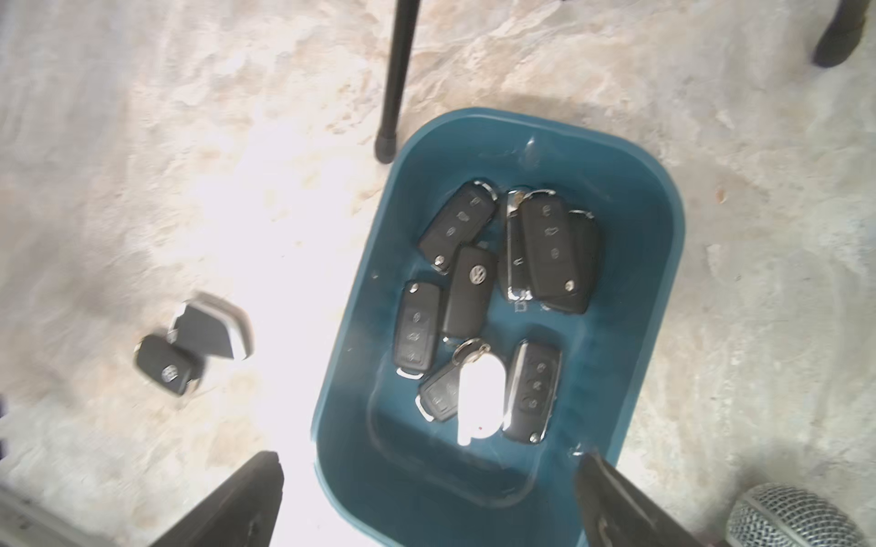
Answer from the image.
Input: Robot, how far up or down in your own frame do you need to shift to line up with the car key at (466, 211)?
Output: 3.1 centimeters up
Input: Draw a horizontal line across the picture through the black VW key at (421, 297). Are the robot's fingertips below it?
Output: yes
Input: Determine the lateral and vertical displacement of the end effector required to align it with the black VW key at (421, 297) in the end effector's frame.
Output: 0.6 centimeters left; 2.5 centimeters down
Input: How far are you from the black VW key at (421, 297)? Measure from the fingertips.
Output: 14.7 centimeters
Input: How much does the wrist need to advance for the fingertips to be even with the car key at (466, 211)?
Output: 16.9 centimeters
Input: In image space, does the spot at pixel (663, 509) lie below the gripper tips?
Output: yes
